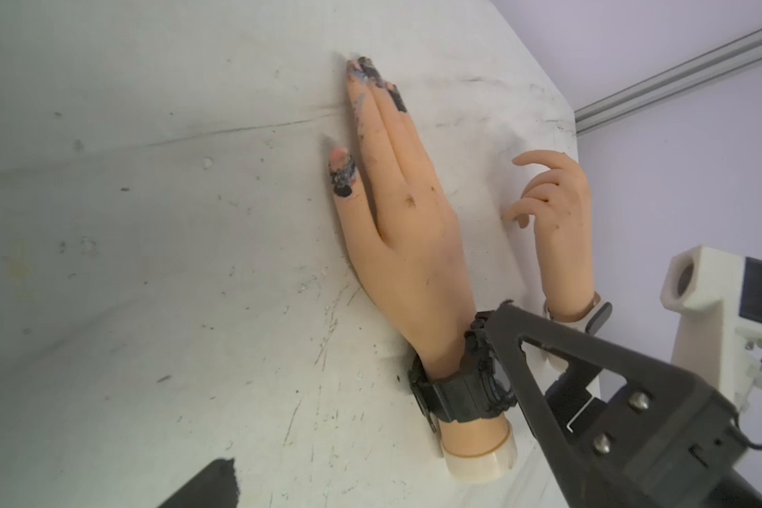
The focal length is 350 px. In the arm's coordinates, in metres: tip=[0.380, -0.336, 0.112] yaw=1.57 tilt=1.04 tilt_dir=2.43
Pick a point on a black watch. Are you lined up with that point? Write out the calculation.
Black watch: at (468, 397)
Spot straight below the gripper: (257, 438)
Gap right in the picture ≈ 0.106 m
Gap up in the picture ≈ 0.013 m
Picture right, in the arm's axes = (cos(yaw), sin(yaw)) = (cos(1.57), sin(1.57)) = (0.001, 1.000)
Picture up, in the arm's axes = (-sin(yaw), cos(yaw)) = (-1.000, 0.001)
Move = gap right × picture right + gap up × picture up = 0.106 × (0.001, 1.000) + 0.013 × (-1.000, 0.001) = (-0.013, 0.106) m
New position = tip + move = (0.380, -0.336) + (-0.013, 0.106) = (0.367, -0.230) m
Distance to move = √((-0.013)² + 0.106²) = 0.107 m
Lined up (within 0.02 m)? 0.107 ≥ 0.02, so no
